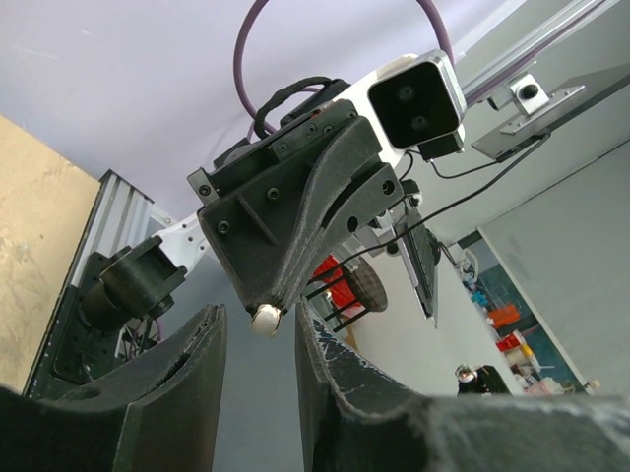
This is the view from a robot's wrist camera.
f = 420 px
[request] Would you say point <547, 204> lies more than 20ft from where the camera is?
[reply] no
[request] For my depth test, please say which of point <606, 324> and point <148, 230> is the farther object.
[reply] point <606, 324>
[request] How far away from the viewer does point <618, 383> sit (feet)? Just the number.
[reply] 7.6
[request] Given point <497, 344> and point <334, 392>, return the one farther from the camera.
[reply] point <497, 344>
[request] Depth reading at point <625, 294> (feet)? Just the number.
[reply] 8.1
